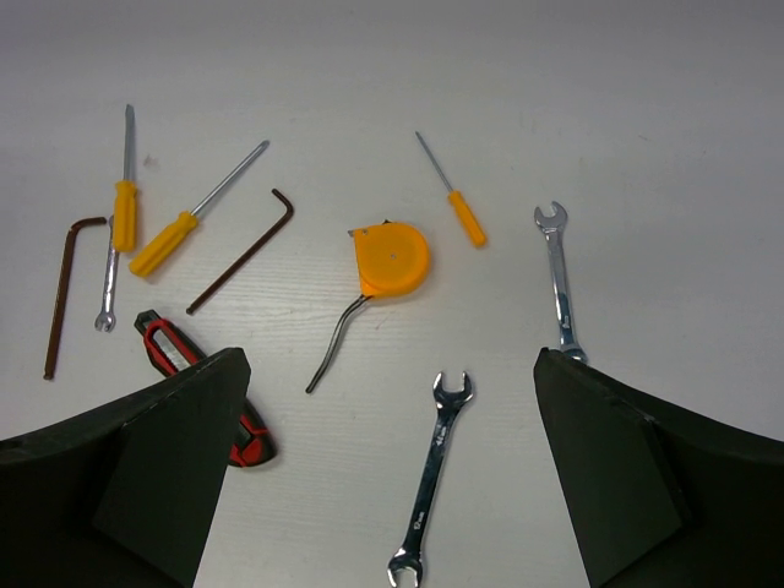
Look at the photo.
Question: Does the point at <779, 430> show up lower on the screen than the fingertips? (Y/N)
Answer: Y

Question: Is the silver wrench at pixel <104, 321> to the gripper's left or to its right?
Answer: left

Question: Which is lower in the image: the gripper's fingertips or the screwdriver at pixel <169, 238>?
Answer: the gripper's fingertips

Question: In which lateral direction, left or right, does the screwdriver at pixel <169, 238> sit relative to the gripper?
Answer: left

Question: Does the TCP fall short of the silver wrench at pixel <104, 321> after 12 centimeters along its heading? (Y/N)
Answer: Y

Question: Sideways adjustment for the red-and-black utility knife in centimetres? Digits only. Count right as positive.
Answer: -16.7

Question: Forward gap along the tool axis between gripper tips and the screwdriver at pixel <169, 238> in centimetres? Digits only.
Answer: 21.6

